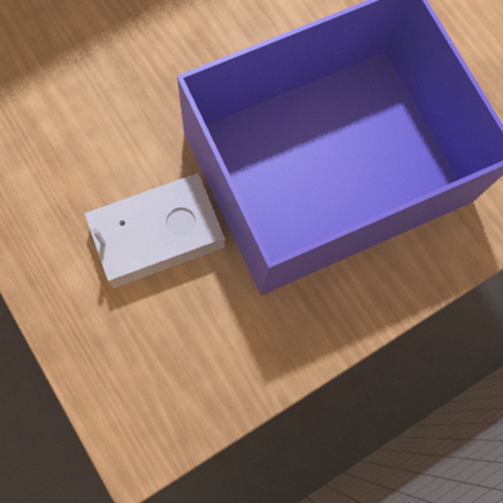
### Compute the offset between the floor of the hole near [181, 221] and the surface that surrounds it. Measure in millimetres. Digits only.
4

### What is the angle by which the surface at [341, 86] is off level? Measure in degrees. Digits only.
0

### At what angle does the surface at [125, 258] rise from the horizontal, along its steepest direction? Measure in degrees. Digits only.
0

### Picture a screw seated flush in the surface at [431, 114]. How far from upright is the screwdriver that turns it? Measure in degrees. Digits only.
90

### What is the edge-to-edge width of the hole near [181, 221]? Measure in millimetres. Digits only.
39

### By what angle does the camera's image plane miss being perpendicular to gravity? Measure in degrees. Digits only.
16

